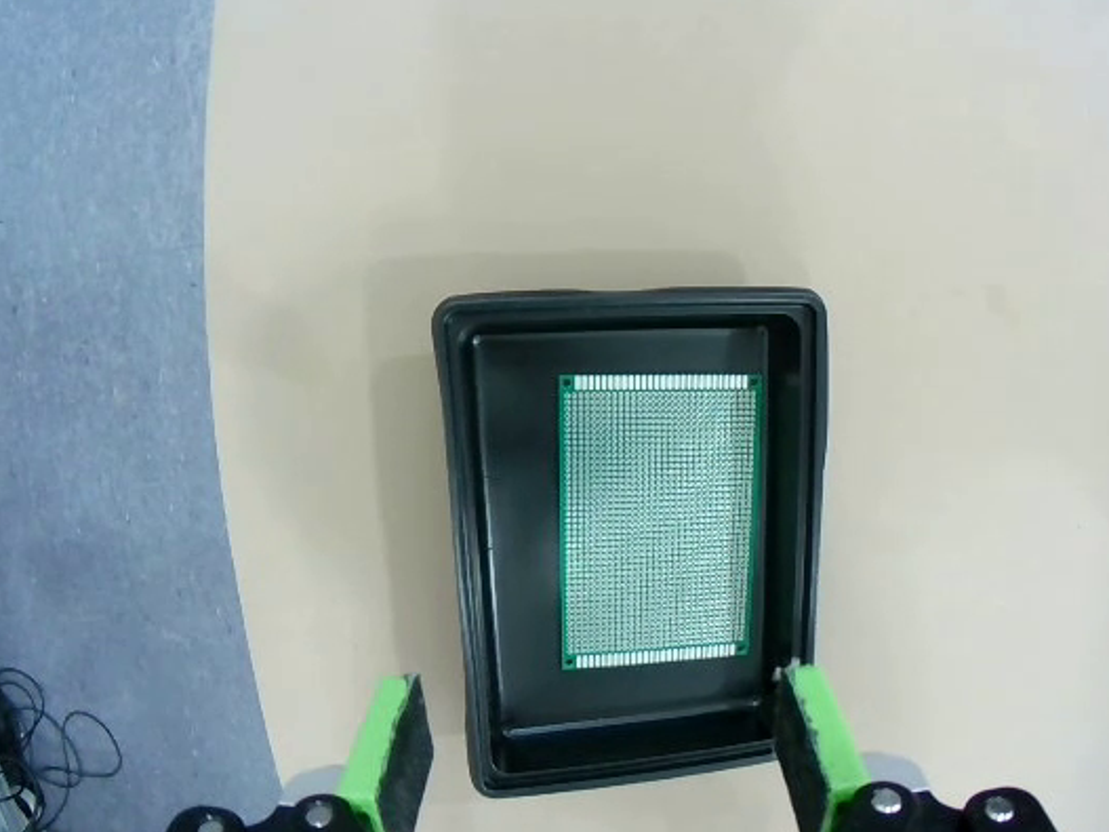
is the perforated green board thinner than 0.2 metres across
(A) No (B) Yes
B
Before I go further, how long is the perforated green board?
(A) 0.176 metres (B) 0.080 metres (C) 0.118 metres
C
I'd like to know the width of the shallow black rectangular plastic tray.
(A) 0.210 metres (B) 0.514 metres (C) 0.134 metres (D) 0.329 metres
C
